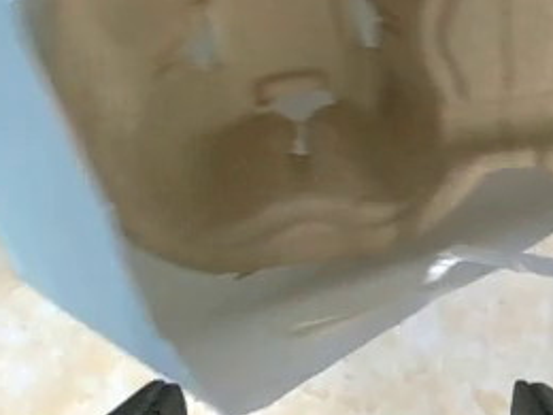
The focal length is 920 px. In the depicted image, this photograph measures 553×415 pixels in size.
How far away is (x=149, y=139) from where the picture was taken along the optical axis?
242 mm

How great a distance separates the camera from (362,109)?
0.861ft

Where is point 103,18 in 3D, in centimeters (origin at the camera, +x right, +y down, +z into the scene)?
(-4.0, -4.4, 22.4)

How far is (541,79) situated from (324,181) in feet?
0.202

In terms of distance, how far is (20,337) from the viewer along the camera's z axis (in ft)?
1.451

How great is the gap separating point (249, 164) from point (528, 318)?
370mm

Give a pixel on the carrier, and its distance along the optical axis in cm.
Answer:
[515, 13], 21.4 cm

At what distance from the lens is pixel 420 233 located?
0.781ft

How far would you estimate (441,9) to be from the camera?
0.215m

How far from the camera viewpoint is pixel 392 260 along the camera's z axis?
0.235 metres

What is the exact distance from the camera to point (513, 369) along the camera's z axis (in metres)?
0.573

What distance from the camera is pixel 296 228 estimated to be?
24.1 centimetres

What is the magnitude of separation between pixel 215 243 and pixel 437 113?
6.6cm

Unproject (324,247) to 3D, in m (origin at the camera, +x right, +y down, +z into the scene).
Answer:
(0.013, 0.011, 0.240)
